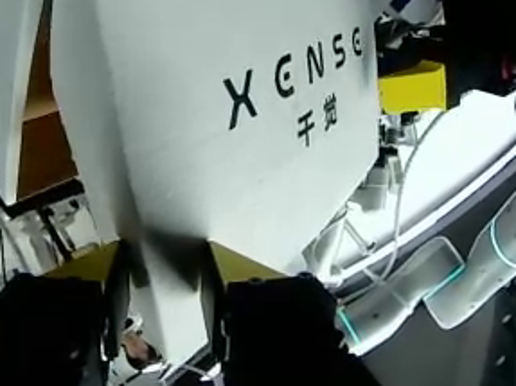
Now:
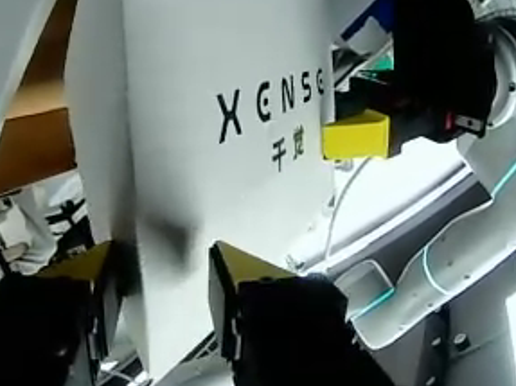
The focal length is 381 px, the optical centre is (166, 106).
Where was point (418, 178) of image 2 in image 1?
[483, 146]
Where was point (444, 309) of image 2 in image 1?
[514, 284]
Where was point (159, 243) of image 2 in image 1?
moved
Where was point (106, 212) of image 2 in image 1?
moved
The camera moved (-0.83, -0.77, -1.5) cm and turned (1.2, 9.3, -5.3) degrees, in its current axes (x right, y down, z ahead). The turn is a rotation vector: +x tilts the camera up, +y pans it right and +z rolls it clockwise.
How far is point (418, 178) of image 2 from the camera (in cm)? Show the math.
Match in image 1: (483, 146)
Lens distortion: too large to triangulate
Depth ≈ 381.4 cm
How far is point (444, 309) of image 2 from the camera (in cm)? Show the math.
Match in image 1: (514, 284)
Lens distortion: too large to triangulate
Depth ≈ 263.5 cm
